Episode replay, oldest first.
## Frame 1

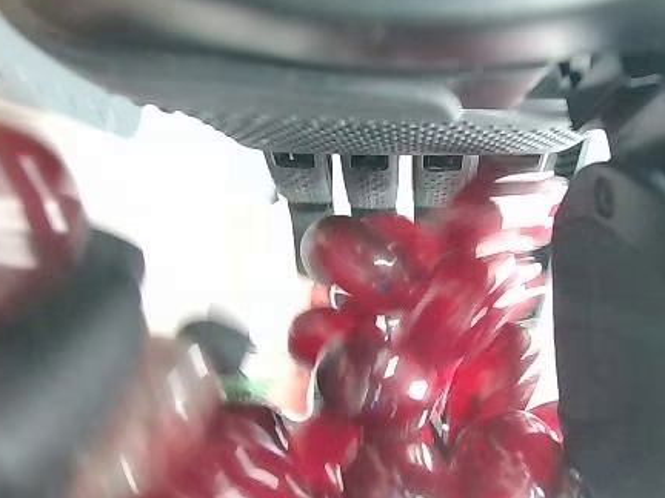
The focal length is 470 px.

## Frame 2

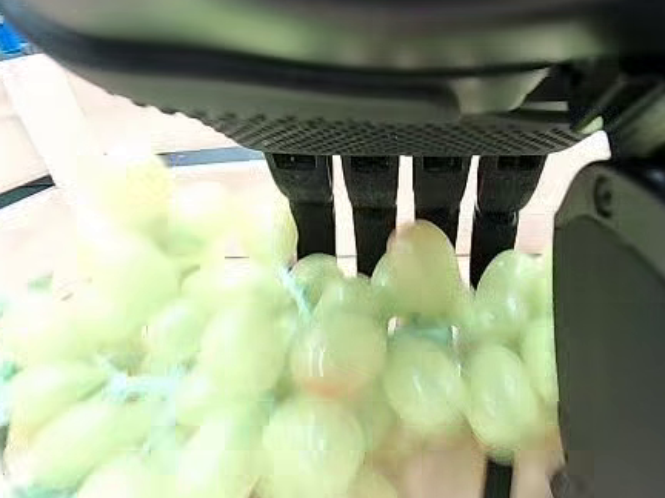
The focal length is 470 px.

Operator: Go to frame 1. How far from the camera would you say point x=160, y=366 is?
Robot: In camera coordinates, point x=160, y=366 has a depth of 8.0 centimetres.
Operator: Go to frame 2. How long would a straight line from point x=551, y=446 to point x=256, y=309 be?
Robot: The straight-line distance between point x=551, y=446 and point x=256, y=309 is 8.8 centimetres.
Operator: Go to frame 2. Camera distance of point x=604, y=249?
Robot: The z-distance from the camera to point x=604, y=249 is 5.8 centimetres.
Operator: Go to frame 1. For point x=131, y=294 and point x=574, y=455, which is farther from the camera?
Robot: Of the pair point x=131, y=294 and point x=574, y=455, the one farther out is point x=131, y=294.
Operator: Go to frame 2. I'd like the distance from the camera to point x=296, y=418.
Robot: As far as I can tell, point x=296, y=418 is 10.0 centimetres from the camera.
